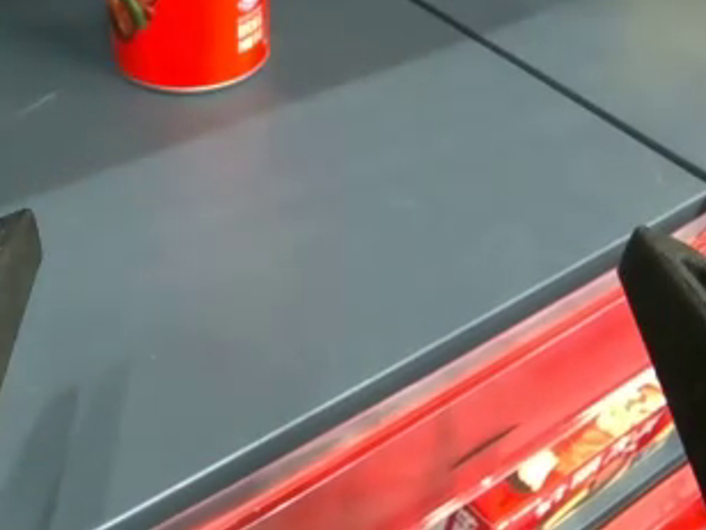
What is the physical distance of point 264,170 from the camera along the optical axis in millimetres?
283

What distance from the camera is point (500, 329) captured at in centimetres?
24.5

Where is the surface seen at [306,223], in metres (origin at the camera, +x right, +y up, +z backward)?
(-0.017, 0.014, -0.263)

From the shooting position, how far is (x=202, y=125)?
0.303 metres

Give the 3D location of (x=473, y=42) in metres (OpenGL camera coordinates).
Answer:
(0.054, 0.102, -0.356)

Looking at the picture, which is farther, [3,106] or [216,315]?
[3,106]

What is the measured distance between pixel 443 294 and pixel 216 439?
3.48 inches

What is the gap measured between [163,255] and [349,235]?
0.210 ft

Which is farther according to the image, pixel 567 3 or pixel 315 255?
pixel 567 3

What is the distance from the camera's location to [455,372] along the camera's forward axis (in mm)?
234

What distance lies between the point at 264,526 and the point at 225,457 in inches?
0.84

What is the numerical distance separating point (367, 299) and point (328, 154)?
7.5 cm

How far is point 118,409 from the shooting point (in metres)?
0.205

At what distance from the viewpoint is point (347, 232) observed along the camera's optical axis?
26.1cm

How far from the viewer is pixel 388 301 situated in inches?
9.50

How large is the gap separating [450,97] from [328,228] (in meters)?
0.097

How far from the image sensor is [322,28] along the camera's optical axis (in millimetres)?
359

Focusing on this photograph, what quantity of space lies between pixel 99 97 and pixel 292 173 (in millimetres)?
98

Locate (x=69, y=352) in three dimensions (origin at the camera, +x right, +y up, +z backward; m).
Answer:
(-0.086, -0.027, -0.218)

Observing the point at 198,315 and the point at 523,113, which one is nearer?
the point at 198,315

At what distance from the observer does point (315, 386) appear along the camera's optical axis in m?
0.218
